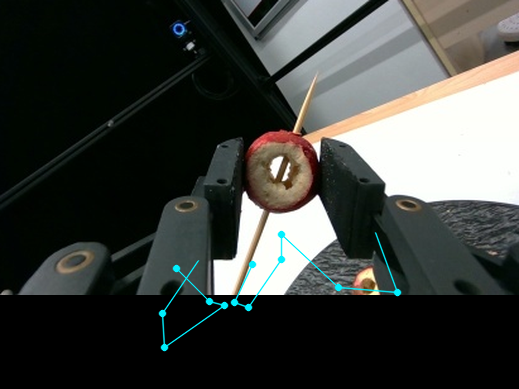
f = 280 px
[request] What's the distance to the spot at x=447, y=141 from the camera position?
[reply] roughly 26.2 centimeters
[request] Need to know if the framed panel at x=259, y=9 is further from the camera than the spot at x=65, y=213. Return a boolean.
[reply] true
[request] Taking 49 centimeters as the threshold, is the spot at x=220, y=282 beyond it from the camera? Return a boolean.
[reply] false
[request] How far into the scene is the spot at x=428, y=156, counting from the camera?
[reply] roughly 26.4 centimeters
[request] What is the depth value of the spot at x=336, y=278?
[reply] roughly 20.5 centimeters
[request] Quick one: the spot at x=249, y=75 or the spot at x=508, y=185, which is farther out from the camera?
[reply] the spot at x=249, y=75
